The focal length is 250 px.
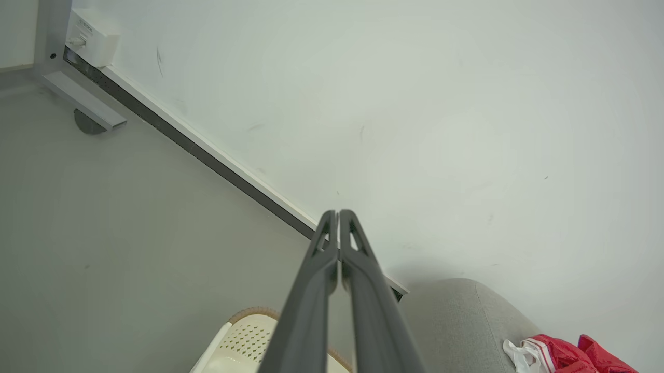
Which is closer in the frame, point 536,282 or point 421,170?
point 421,170

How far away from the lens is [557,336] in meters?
0.900

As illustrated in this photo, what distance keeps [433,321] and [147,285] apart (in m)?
0.622

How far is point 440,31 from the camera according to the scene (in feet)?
1.582

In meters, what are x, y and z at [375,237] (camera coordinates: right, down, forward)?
(0.136, 0.122, 0.783)

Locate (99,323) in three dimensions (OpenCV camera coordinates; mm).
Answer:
(-370, 201, 385)

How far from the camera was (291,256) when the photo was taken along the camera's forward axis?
0.739 m

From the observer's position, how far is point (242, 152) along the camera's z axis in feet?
2.254

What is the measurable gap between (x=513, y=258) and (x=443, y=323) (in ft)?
1.146

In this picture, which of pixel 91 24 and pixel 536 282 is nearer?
pixel 91 24

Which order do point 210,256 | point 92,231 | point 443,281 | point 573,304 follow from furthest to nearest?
point 573,304 → point 443,281 → point 210,256 → point 92,231

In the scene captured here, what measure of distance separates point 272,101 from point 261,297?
18.41 inches

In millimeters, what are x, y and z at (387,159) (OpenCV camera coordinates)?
(142, -97, 640)

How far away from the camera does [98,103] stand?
1.708 feet

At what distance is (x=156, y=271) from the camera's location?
486mm

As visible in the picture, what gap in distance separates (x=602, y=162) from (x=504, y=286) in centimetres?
45.7

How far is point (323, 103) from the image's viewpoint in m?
0.587

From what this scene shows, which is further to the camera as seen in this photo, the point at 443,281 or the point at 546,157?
the point at 443,281

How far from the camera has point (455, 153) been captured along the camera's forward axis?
60.6 cm

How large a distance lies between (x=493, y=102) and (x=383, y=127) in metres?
0.238

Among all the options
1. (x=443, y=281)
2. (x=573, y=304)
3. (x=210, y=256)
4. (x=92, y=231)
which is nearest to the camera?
(x=92, y=231)

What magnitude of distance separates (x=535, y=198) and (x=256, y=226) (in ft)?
2.455

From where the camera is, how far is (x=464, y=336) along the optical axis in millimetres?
533
